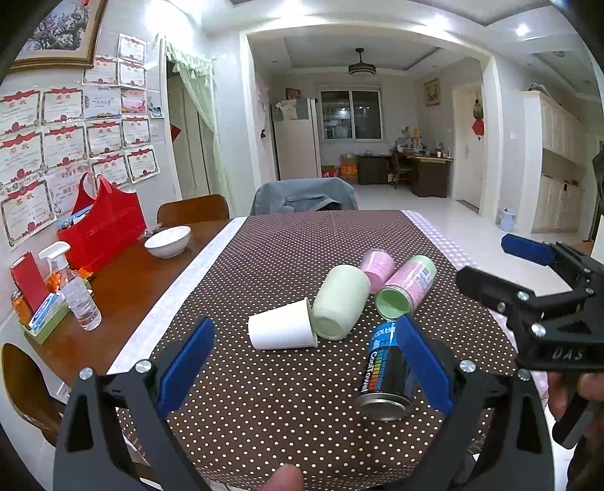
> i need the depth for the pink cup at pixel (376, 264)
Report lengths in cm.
40.5
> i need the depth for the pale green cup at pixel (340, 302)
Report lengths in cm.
31.4
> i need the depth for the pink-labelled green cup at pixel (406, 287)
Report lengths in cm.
32.4
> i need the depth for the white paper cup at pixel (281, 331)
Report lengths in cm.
29.1
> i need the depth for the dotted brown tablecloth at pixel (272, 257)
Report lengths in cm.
58.2
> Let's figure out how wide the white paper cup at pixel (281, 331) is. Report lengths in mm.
58
